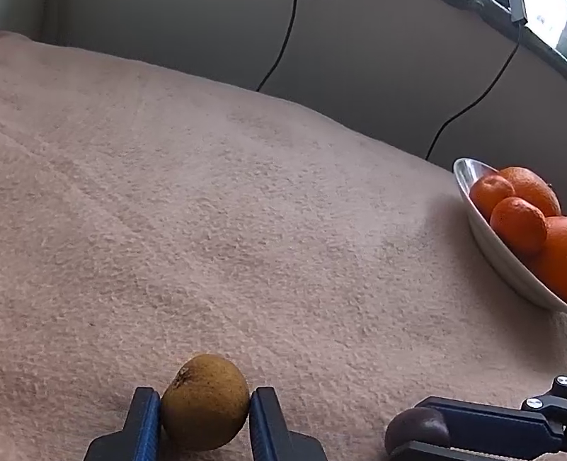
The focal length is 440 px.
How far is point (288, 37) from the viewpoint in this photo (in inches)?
18.00

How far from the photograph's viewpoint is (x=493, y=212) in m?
0.277

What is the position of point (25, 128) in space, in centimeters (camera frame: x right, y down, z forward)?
(-13.9, -6.1, 20.6)

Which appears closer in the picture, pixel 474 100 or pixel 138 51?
pixel 138 51

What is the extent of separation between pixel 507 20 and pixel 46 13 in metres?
0.561

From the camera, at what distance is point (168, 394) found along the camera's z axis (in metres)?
0.110

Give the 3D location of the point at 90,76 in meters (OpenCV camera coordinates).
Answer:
(-0.134, -0.116, 0.280)

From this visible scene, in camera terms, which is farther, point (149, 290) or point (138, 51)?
point (138, 51)

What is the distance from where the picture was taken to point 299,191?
260 millimetres

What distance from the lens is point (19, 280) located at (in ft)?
0.445

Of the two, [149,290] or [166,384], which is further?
[149,290]

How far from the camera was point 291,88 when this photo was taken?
49.7cm

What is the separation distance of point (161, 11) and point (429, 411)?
0.461m

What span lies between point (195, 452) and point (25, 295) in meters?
0.080

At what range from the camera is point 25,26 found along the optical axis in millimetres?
374

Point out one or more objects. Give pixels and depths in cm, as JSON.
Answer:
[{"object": "white bowl", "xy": [497, 257], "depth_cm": 28.0}, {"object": "plum", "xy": [415, 428], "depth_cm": 13.4}, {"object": "pink cloth", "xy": [1, 257], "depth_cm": 14.0}, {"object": "brown round fruit", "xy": [204, 402], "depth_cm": 10.8}]

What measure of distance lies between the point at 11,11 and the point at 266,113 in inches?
10.80

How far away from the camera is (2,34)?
29.4 cm
